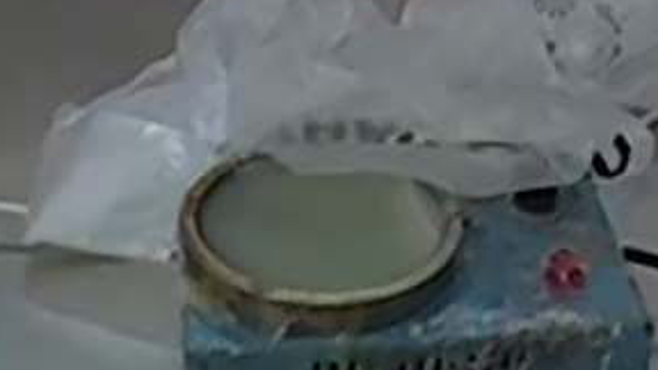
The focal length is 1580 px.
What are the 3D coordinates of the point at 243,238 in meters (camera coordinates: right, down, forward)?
(-0.030, 0.019, 0.558)

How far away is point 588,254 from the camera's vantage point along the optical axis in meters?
0.538

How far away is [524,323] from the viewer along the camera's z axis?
50.8 cm

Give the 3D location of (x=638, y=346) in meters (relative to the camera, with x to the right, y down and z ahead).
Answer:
(0.100, 0.052, 0.513)

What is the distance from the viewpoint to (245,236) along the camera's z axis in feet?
1.830

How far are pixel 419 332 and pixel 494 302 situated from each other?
0.093ft

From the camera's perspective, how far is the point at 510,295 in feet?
1.700

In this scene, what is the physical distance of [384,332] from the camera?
0.500m

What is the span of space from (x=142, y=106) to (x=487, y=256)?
0.152 m

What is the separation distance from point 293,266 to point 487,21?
0.385 ft

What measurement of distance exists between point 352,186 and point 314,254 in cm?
2.9

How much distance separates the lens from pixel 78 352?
1.901 ft

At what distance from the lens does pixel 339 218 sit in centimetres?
54.3

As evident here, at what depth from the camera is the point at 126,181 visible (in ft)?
1.913

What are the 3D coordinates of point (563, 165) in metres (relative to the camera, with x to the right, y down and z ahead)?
(0.079, -0.007, 0.532)

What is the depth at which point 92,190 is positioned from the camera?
0.588 metres

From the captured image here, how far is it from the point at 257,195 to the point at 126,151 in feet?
0.208
